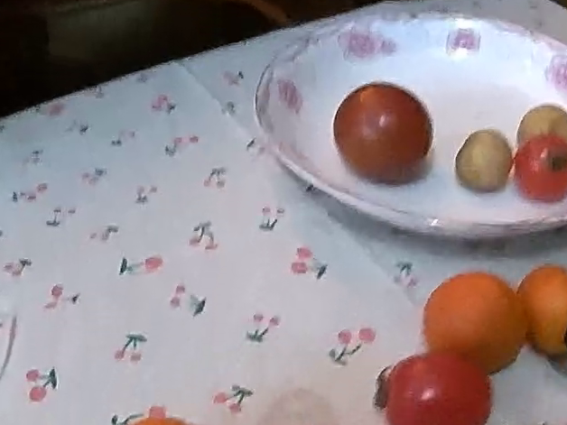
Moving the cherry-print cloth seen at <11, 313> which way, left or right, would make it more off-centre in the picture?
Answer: left
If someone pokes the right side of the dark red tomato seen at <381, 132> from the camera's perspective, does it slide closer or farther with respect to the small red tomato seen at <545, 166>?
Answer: farther
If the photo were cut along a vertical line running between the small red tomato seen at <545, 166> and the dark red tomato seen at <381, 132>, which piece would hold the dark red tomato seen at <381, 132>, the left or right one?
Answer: left
